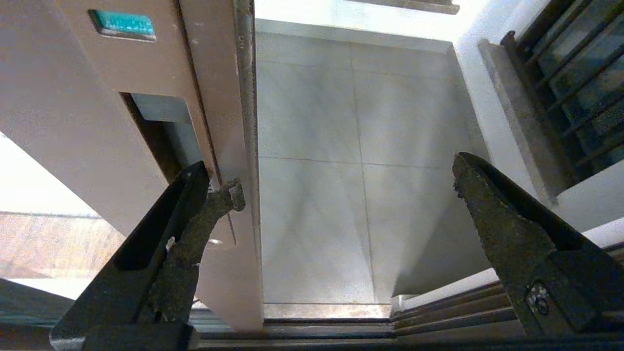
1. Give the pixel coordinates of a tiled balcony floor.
x=317, y=196
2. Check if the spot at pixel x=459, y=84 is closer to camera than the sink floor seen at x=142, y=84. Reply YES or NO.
no sink floor in view
